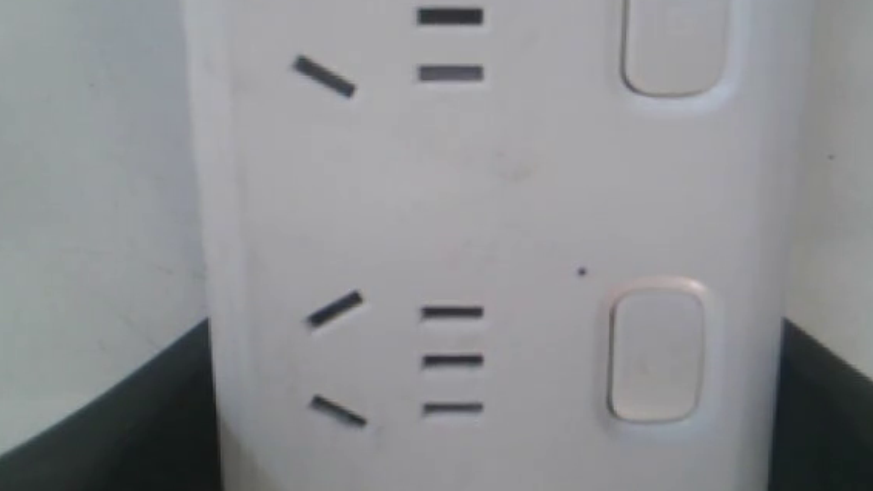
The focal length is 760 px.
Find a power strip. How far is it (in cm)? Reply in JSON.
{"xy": [500, 201], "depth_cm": 7.2}
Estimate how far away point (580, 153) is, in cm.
7.1
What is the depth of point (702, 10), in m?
0.068
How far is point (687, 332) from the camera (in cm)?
7.6
